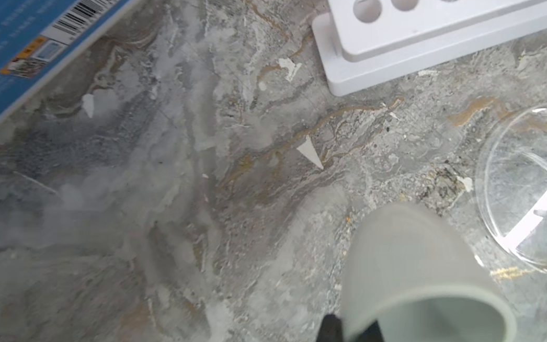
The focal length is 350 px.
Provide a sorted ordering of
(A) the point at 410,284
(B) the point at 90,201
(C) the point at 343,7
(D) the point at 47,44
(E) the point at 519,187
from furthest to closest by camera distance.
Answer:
(B) the point at 90,201 → (D) the point at 47,44 → (E) the point at 519,187 → (C) the point at 343,7 → (A) the point at 410,284

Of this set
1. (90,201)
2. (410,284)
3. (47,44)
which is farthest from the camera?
(90,201)

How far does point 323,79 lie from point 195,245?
0.378ft

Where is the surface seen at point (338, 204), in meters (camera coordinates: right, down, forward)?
(0.038, 0.018, 0.203)

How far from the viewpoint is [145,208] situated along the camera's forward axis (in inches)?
8.85

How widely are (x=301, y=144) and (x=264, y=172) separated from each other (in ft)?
0.085

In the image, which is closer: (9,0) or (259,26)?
(9,0)

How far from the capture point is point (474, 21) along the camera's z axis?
147 millimetres

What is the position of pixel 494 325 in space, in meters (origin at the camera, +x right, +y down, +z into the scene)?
(0.058, 0.038, 0.086)

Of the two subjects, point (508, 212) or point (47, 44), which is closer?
point (508, 212)

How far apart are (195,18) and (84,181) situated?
0.355 feet

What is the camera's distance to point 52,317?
9.27 inches

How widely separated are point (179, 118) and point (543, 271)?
0.227 m

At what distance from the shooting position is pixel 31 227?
9.34 inches

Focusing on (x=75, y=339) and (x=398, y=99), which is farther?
(x=75, y=339)

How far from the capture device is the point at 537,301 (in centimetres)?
18.2

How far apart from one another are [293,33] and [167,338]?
17.7 cm

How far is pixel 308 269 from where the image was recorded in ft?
0.680

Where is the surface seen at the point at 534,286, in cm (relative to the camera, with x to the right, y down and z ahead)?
(15.0, 6.3, 18.2)

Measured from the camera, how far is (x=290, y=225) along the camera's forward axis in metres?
0.209

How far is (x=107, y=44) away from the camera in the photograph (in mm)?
229

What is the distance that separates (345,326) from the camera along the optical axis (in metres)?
0.088

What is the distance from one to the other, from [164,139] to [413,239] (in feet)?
0.541
